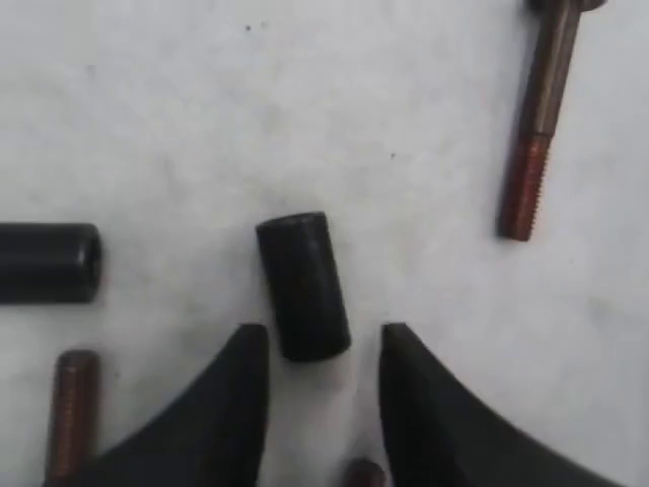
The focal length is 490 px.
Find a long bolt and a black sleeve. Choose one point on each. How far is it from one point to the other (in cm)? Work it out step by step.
Long bolt: at (542, 122), depth ~ 13.8 cm
Black sleeve: at (303, 274), depth ~ 11.7 cm
Gap across the image ~ 7.7 cm
Depth gap = 13.8 - 11.7 = 2.1 cm
Straight-line distance = sqrt(gap across the image**2 + depth gap**2) = sqrt(7.7**2 + 2.1**2) = 8.0 cm
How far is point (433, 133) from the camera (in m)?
0.141
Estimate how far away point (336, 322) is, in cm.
11.9
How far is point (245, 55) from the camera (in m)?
0.129
